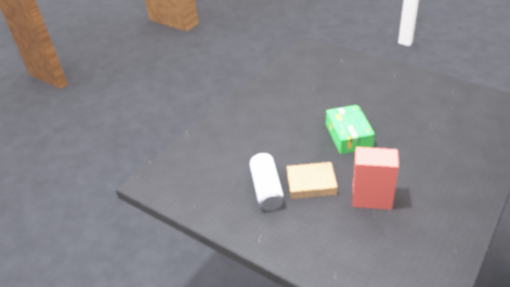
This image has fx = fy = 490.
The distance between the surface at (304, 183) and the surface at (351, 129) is 20 centimetres.
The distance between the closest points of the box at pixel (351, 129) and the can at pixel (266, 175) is 17 centimetres.
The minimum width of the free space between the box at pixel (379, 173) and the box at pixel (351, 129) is 12 centimetres.
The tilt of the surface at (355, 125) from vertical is 90 degrees.
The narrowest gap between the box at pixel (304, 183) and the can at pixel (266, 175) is 2 centimetres.
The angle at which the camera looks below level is 40 degrees.
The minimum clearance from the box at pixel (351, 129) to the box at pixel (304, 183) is 6 centimetres.
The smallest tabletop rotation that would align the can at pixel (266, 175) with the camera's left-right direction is 81 degrees.
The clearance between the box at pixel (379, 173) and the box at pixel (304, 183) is 3 centimetres.
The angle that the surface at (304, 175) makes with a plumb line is 90 degrees.
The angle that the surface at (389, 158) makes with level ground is 0 degrees.
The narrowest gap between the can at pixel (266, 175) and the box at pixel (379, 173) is 15 centimetres.
